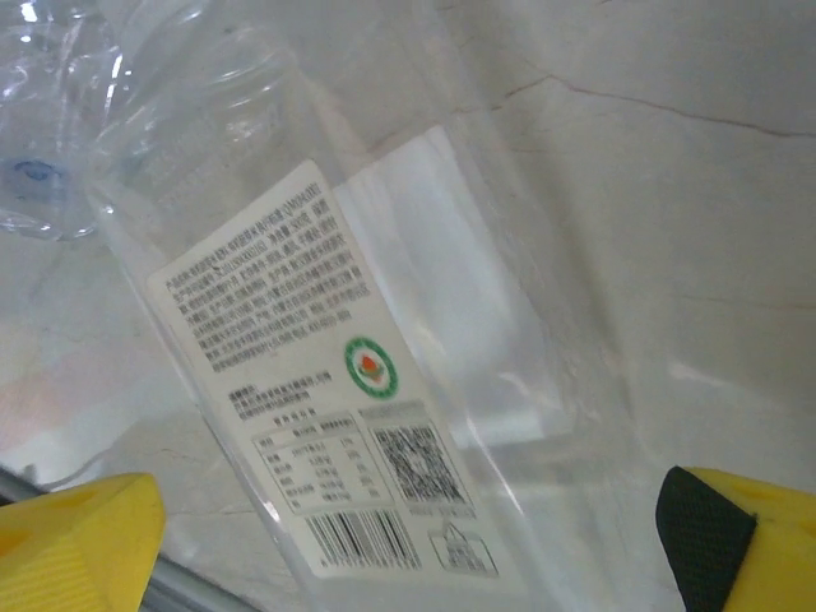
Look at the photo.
The gripper must shift which way to line up with the smooth white printed label at (273, 309), left or right?
left
distance from camera to the smooth white printed label at (273, 309)?
around 17.5 centimeters
